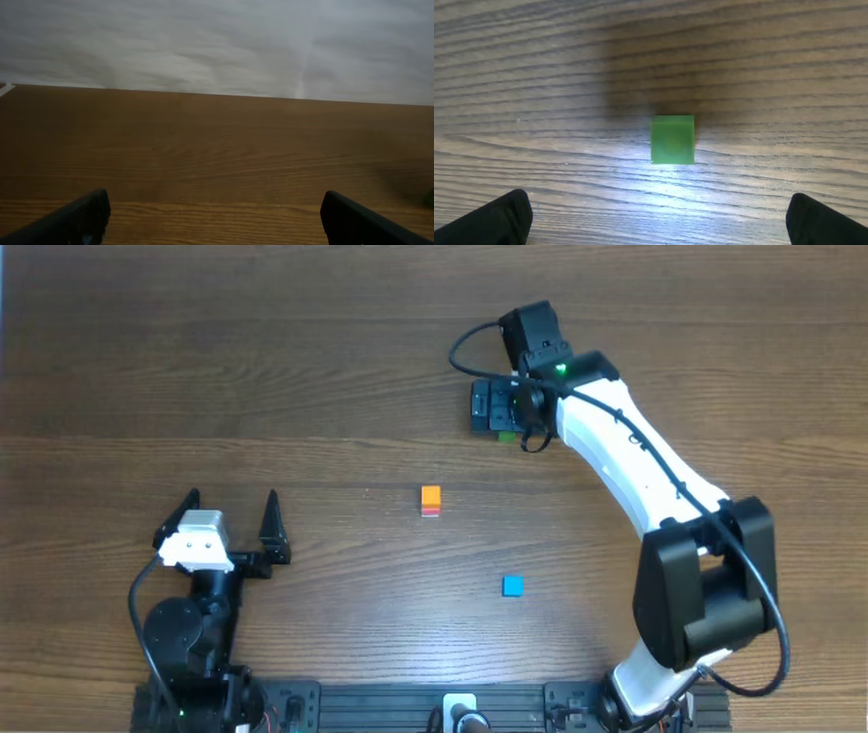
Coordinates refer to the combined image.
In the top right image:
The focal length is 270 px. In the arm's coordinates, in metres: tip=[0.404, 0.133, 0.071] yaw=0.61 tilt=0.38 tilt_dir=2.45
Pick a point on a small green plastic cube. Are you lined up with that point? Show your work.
Small green plastic cube: pixel (672, 139)
Spot straight below the gripper: (669, 162)
Gap right in the picture ≈ 0.001 m
Gap up in the picture ≈ 0.014 m
Picture right, in the arm's axes = (cos(yaw), sin(yaw)) = (cos(0.61), sin(0.61)) = (0.820, 0.573)
Picture up, in the arm's axes = (-sin(yaw), cos(yaw)) = (-0.573, 0.820)
Move = gap right × picture right + gap up × picture up = 0.001 × (0.820, 0.573) + 0.014 × (-0.573, 0.820) = (-0.007, 0.012) m
New position = tip + move = (0.404, 0.133) + (-0.007, 0.012) = (0.397, 0.145) m
Distance to move = √((-0.007)² + 0.012²) = 0.014 m
Lined up (within 0.02 m)? 0.014 < 0.02, so yes
